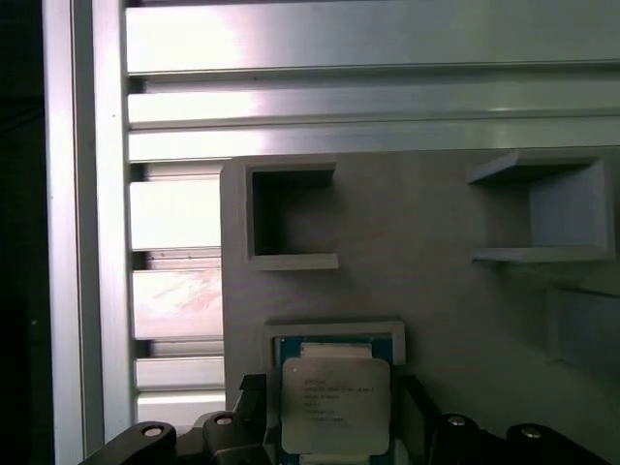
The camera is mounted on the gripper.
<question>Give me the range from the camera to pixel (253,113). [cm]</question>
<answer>17.4cm.</answer>
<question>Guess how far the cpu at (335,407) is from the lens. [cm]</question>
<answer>14.9cm.</answer>
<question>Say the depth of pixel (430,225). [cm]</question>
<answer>16.7cm.</answer>
